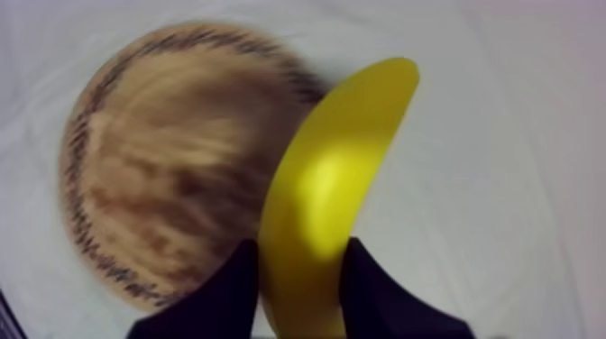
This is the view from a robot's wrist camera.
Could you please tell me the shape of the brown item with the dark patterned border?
It is round.
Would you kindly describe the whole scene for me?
A shiny, curved yellow object is between two black gripper fingers at the bottom of the view. Behind it, to the left, is a round brown item with a dark patterned border, lying on a pale surface. The image is rather blurry.
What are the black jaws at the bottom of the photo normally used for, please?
They are normally used for gripping and holding objects.
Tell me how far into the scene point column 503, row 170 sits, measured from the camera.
About 394 millimetres.
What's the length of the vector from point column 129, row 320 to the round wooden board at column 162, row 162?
About 173 millimetres.
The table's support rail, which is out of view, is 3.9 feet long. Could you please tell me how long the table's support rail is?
The table's support rail is 3.9 feet long.
